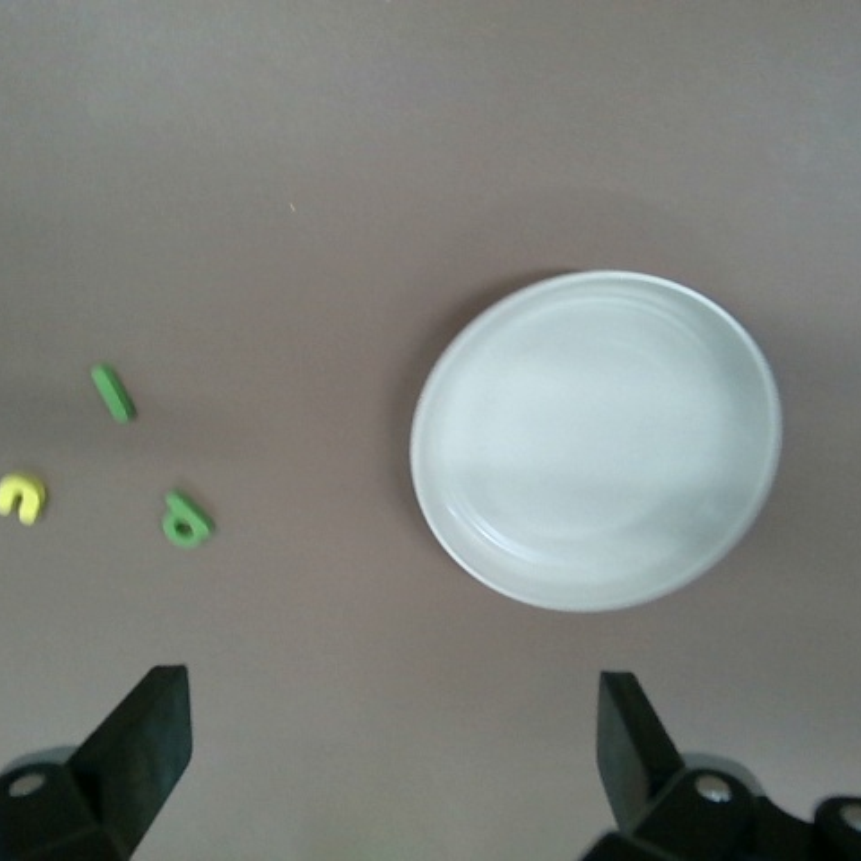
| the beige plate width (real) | 20.0 centimeters |
